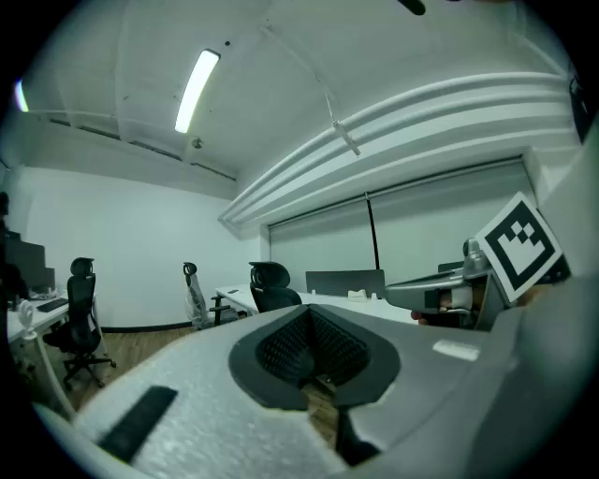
1. Could you check if pixel (x=223, y=221) is closer to the camera than 1.2 m?
no
2. Could you check if pixel (x=347, y=275) is closer to the camera than 1.6 m?
yes
3. Could you check if pixel (x=314, y=291) is closer to the camera than 0.84 m?
no
4. Could you check if pixel (x=211, y=285) is closer to the camera than 3 m?
yes
5. Could you check if pixel (x=262, y=225) is closer to the camera than 1 m?
no
6. Could you check if pixel (x=403, y=305) is closer to the camera than 0.2 m?
yes
7. Tell me how far into the scene pixel (x=196, y=287) sits, measured from the camera. (Unit: meters) Reply in plain English.
I'd estimate 1.43 m.
8. How far would I have to move to get from pixel (x=196, y=287) to pixel (x=314, y=291) in a straight line in meters? Reply in plain English.
Looks like 1.42 m.
